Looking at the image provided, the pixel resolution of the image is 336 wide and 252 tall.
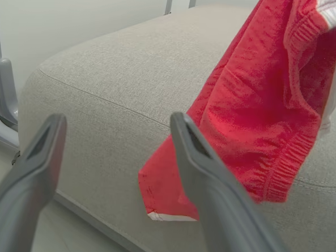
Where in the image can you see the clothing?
(275, 86)

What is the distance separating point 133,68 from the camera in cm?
45.2

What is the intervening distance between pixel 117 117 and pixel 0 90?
504mm

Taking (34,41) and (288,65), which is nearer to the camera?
(288,65)

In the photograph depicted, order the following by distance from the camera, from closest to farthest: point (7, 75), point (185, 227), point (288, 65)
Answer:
point (288, 65) → point (185, 227) → point (7, 75)

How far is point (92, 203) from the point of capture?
47.4 cm

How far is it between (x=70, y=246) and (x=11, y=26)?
1.844 ft

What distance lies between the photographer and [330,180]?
0.338 meters

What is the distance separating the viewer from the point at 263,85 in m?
0.225

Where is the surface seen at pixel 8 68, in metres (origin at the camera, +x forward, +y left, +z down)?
(0.697, 0.437, -0.158)

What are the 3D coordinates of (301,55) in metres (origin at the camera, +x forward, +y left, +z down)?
(0.200, -0.091, -0.049)

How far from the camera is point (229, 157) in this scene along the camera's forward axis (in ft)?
0.786

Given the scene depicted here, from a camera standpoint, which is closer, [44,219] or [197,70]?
[197,70]

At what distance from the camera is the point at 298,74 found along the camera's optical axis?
209 mm

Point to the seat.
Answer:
(115, 75)

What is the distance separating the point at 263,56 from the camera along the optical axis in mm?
220

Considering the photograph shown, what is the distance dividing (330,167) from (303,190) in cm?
4.8

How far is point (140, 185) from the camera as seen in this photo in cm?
38.9

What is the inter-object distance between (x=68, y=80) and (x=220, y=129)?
295 mm
